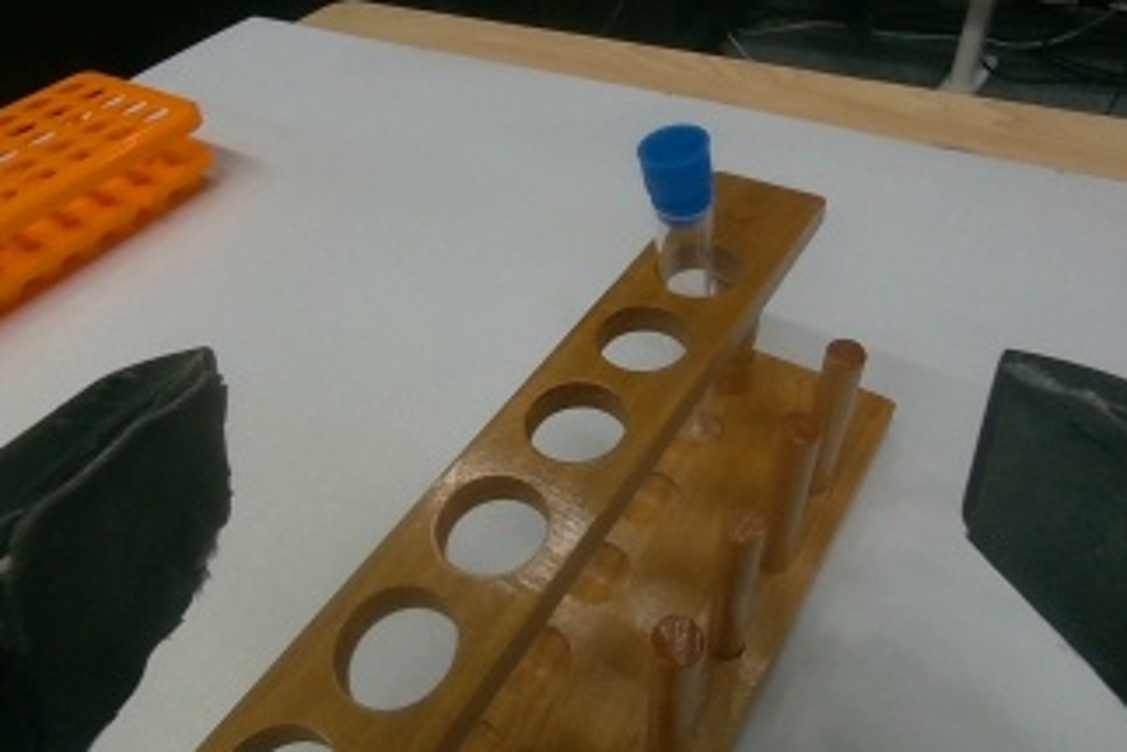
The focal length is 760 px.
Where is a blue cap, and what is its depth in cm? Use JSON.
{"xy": [673, 148], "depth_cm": 16.9}
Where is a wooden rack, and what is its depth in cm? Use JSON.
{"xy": [617, 638], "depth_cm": 20.3}
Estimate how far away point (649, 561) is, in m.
0.218
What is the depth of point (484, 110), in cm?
46.6
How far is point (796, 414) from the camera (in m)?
0.179
